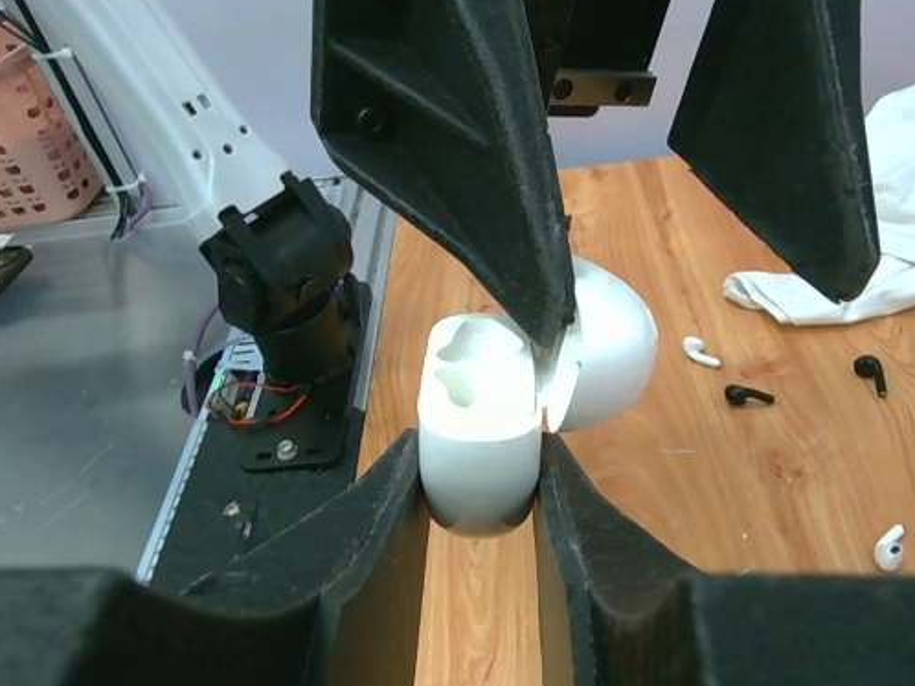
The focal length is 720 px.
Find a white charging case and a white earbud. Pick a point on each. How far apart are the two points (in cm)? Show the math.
White charging case: at (493, 392), depth ≈ 11.4 cm
White earbud: at (693, 346), depth ≈ 52.0 cm
Difference in the image plane ≈ 13.4 cm
Depth difference = 52.0 - 11.4 = 40.6 cm
Total distance = √(difference in the image plane² + depth difference²) = √(13.4² + 40.6²) = 42.8 cm
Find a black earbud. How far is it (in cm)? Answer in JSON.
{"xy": [869, 368], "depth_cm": 48.1}
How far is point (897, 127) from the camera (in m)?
0.602
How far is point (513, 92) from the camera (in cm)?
11.8
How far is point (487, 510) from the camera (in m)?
0.115
